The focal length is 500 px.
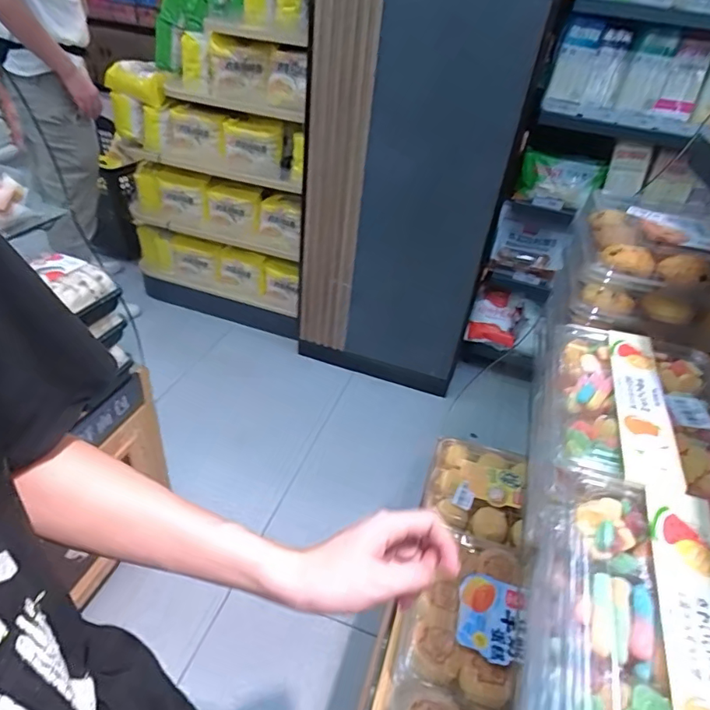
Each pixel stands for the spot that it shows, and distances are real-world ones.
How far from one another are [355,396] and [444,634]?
1385 millimetres

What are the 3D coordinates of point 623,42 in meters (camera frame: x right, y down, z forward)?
(0.742, -0.862, 1.367)

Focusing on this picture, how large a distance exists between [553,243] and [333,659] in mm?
1455

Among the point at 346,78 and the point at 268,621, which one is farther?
the point at 346,78

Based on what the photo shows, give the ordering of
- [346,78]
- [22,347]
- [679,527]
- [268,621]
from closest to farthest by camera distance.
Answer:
[22,347] → [679,527] → [268,621] → [346,78]

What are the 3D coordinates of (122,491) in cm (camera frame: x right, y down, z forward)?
(-15.9, 9.3, 33.8)

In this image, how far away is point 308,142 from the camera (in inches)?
65.31

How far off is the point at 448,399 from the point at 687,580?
1.61 metres

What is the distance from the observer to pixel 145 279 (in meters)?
2.18

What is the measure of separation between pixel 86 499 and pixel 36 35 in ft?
5.76

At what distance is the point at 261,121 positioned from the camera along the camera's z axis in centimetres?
167.2

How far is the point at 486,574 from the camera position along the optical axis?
27.63 inches

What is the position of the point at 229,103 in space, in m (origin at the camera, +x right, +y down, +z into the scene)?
(-0.421, -0.843, 1.658)

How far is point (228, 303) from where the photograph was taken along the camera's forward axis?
2107 mm

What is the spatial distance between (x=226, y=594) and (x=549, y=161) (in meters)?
1.61

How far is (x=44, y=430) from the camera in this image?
31.5 centimetres

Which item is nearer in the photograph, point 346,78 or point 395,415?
point 346,78

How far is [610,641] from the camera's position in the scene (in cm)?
27.6

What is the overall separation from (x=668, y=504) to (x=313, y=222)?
5.293 ft

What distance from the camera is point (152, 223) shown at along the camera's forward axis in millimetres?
2048

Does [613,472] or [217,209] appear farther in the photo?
[217,209]

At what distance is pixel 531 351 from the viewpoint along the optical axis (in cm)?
188.3

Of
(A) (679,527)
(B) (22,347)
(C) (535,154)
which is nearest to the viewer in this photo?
(B) (22,347)
